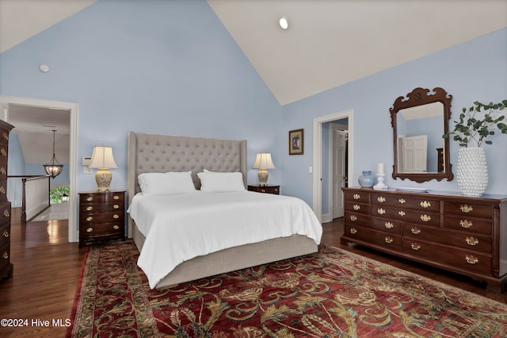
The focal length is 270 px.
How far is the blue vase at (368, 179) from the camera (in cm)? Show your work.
Opposite edges: (357, 179), (376, 179)
Real span ≈ 26.5 cm
Apparent span = 376 - 357 = 19 px
Depth = focal length · real span / apparent span = 270 · 26.5 / 19 = 376.6 cm
